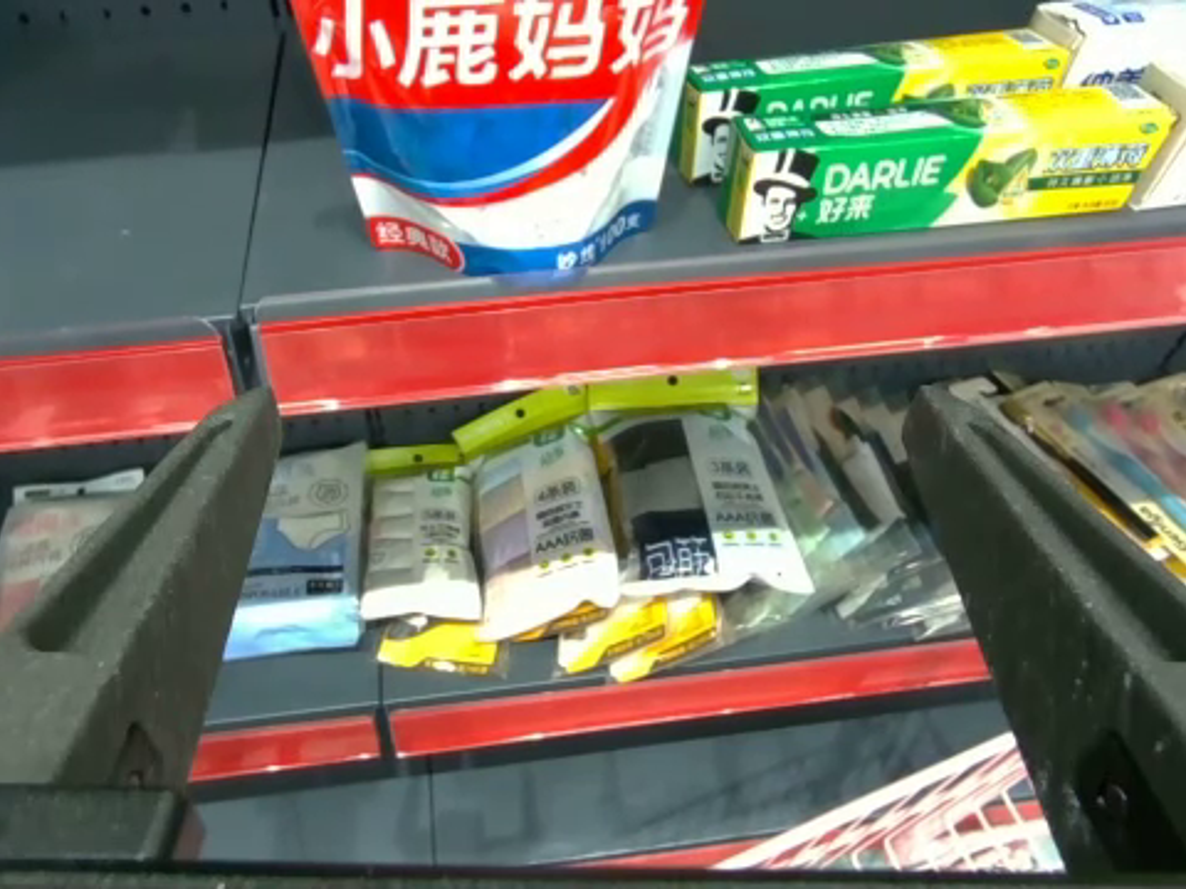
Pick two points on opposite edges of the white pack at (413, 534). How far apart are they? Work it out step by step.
Real size ≈ 8.6 cm
Opposite edges: (369, 534), (468, 534)
Apparent size = 468 − 369 = 99 px
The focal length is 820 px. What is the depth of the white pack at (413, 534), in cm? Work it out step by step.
Depth = focal length × real size / apparent size = 820 × 8.6 / 99 = 71.2 cm
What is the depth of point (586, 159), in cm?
29.6
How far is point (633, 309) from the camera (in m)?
0.334
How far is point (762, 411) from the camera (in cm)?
78.6
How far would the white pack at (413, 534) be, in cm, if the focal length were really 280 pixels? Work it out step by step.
Depth = focal length × real size / apparent size = 280 × 8.6 / 99 = 24.3 cm
